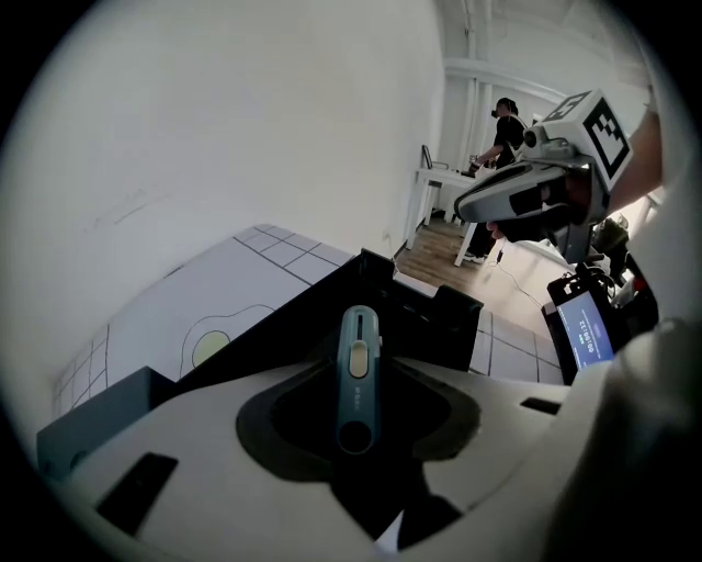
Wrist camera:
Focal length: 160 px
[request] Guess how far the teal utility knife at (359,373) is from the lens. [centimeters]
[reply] 9.3cm.
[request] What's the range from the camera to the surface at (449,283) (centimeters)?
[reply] 123.2cm.
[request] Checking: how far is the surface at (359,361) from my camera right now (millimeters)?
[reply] 97mm.
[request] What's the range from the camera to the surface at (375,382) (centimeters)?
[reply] 8.9cm.
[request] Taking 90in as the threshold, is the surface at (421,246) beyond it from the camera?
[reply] No.
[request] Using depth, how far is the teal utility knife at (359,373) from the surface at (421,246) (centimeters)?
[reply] 170.9cm.
